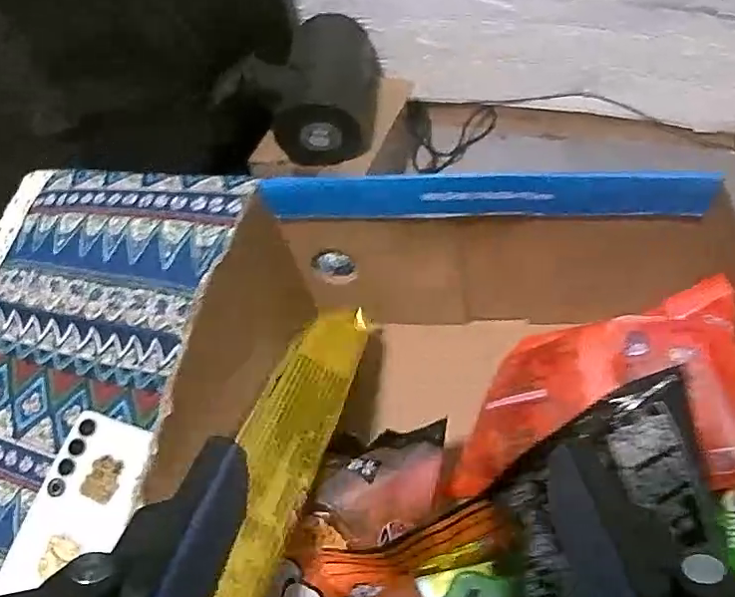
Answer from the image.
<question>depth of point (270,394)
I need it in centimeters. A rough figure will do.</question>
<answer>Its depth is about 27 centimeters.</answer>
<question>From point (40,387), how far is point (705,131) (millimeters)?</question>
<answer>972 millimeters</answer>
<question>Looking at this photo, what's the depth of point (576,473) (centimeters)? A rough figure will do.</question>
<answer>Estimated at 10 centimeters.</answer>
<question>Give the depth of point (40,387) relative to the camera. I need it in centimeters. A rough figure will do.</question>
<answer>Maybe 37 centimeters.</answer>
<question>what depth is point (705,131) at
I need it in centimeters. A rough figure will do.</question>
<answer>Close to 86 centimeters.</answer>
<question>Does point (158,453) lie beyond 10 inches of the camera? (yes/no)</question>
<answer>No.</answer>
